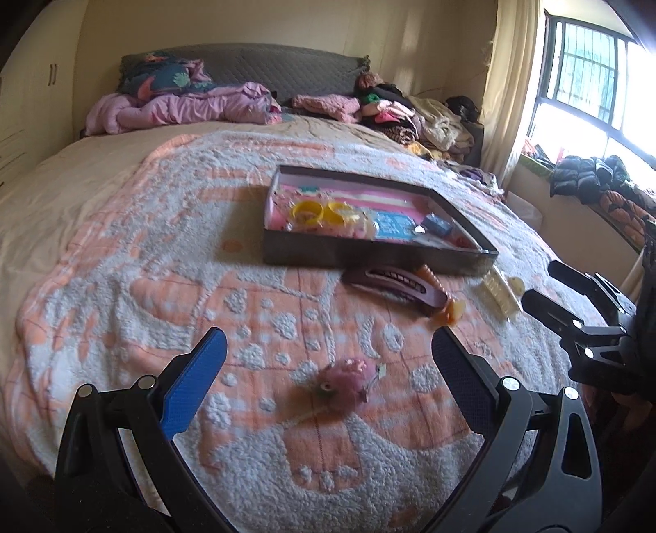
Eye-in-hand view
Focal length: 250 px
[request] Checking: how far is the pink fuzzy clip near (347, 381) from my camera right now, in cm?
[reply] 13.9 cm.
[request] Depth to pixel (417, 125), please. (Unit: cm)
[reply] 155.6 cm.
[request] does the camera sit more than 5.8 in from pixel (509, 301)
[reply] Yes.
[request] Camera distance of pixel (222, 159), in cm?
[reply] 50.2 cm.
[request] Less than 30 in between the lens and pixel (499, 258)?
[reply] Yes.
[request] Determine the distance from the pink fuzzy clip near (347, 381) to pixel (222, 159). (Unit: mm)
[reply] 531 mm.
